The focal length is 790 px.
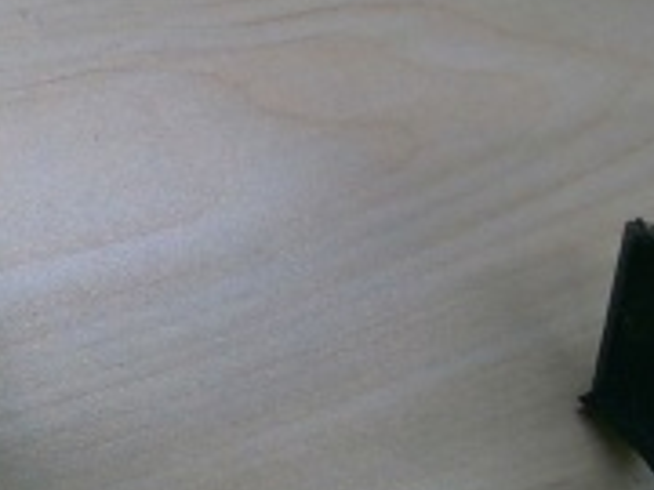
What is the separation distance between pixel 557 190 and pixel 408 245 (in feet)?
0.079

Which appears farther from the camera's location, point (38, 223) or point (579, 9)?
point (579, 9)

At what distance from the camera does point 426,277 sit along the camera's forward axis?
11.3 centimetres

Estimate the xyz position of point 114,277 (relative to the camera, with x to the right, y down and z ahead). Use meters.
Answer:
(-0.029, 0.005, 0.106)

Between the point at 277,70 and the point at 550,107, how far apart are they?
1.65 inches

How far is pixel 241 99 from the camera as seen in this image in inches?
4.76

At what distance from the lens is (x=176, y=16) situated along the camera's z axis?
0.127 m

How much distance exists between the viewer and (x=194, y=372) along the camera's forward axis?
102mm

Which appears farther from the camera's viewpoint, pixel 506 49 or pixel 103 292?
pixel 506 49

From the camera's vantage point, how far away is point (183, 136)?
11.7 cm

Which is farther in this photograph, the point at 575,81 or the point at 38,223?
the point at 575,81

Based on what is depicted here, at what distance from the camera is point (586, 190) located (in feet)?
0.402

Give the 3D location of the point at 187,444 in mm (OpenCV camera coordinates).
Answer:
(-18, 25, 98)

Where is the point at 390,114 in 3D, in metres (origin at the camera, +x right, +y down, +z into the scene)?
(0.009, -0.020, 0.124)

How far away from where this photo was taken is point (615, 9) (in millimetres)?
139

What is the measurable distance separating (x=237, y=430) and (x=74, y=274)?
0.031 metres

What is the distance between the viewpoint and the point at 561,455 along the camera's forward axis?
0.344 feet

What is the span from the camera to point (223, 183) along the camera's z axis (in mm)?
114
